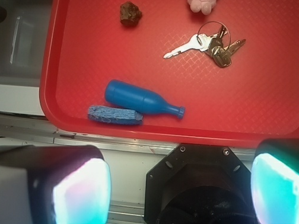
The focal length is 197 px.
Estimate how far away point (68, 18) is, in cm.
31.3
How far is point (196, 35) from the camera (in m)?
0.299
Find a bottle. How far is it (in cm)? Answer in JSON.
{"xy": [142, 99], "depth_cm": 26.8}
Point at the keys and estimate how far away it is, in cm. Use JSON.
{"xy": [213, 45], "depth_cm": 29.4}
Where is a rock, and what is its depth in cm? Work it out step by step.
Pixel: (130, 13)
Edges: (131, 2), (131, 27)
Size in the image = 27 − 2 = 25 px
Actual size ≈ 3.8 cm
Depth = focal length × actual size / size in the image = 197 × 3.8 / 25 = 29.9 cm
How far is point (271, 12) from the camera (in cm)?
30.0
